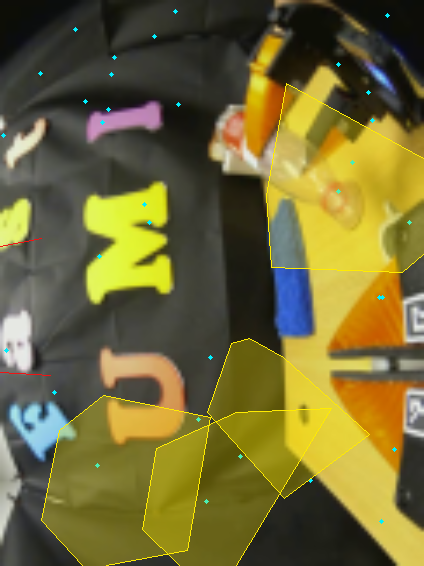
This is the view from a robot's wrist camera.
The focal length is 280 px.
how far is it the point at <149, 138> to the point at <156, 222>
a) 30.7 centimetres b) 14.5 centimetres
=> a
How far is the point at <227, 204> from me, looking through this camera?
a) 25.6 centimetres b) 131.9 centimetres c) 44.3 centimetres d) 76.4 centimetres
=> d
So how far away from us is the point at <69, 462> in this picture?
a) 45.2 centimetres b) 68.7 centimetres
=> b
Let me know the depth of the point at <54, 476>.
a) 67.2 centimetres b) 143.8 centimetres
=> a
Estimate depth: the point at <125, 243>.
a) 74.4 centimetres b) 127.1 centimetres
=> a
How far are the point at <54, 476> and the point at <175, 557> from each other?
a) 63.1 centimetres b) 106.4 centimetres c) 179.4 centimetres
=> a
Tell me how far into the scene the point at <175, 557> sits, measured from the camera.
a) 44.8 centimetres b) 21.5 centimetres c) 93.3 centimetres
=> a
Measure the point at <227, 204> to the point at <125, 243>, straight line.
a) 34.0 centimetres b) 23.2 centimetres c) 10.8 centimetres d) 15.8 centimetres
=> a
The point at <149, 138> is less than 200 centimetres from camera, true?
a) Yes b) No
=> a
